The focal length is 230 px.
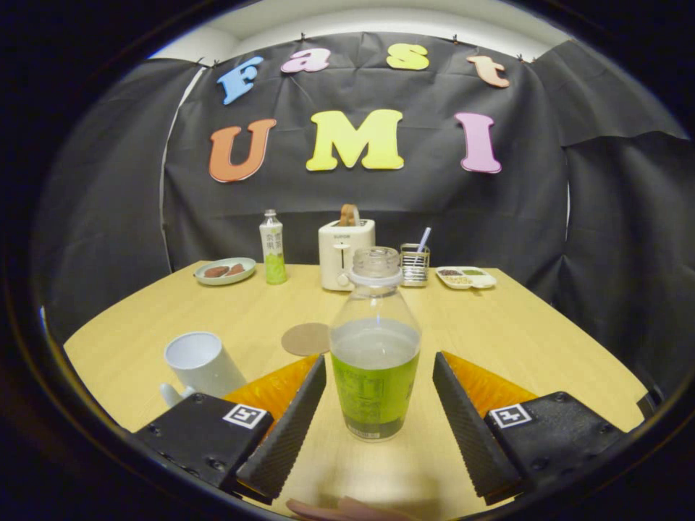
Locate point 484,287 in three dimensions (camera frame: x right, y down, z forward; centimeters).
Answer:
(32.2, 7.4, 48.2)

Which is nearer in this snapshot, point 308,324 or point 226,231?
point 308,324

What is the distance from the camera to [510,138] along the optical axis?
0.58 m

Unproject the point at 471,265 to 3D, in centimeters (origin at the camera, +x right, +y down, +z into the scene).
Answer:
(42.9, 1.7, 73.1)

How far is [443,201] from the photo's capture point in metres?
0.70

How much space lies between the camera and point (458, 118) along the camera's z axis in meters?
0.61

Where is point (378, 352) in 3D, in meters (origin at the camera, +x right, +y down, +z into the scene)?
(0.016, 0.058, 0.119)

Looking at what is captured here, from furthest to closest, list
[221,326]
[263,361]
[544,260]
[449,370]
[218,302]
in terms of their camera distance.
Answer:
[544,260], [218,302], [221,326], [263,361], [449,370]

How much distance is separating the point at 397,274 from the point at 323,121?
2.676ft

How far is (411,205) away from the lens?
71.6 centimetres

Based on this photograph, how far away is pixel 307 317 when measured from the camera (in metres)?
0.41

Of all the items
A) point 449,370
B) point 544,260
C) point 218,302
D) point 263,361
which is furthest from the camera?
point 544,260

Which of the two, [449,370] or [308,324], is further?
[308,324]

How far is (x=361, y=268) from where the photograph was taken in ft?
0.43

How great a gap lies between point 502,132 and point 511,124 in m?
0.07

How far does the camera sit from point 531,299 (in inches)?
15.66

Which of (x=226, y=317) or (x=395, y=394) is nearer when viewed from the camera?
(x=395, y=394)

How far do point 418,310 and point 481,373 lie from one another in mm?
330

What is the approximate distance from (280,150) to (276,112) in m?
0.22

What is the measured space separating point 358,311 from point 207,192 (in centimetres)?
95.9

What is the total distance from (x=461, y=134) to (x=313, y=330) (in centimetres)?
82.3

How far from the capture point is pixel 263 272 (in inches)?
27.15

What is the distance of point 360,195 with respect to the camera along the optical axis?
73.4 cm
